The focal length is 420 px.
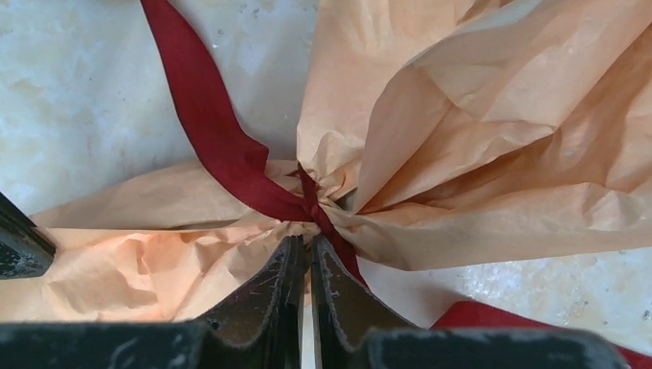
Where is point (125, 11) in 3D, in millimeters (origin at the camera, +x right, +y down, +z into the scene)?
(-100, -86, 204)

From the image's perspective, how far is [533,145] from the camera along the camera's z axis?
6.32 inches

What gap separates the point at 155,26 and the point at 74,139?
0.243 feet

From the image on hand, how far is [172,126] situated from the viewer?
0.20 meters

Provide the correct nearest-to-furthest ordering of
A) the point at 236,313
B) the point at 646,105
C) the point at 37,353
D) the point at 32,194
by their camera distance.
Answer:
the point at 37,353 < the point at 236,313 < the point at 646,105 < the point at 32,194

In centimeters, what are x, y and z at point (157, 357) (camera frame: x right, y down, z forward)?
(-1.3, 1.3, 3.2)

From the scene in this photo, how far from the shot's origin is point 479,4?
14.7cm

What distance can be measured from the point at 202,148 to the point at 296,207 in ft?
0.19

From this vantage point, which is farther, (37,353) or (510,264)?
(510,264)

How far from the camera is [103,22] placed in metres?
0.21

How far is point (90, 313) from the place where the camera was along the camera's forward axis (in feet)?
0.58

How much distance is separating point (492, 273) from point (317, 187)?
0.284 ft

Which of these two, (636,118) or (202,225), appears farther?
(202,225)

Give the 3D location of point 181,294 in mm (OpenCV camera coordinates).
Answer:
(-61, 46, 172)

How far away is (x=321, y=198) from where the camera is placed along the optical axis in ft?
0.51

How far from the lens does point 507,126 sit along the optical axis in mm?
142

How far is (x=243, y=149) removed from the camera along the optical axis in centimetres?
18.8

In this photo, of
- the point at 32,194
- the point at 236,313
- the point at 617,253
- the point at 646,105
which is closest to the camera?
the point at 236,313

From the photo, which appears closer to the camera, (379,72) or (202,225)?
(379,72)

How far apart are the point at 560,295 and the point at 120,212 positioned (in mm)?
193

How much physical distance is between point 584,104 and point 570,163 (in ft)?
0.07

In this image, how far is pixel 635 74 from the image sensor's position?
0.15 metres
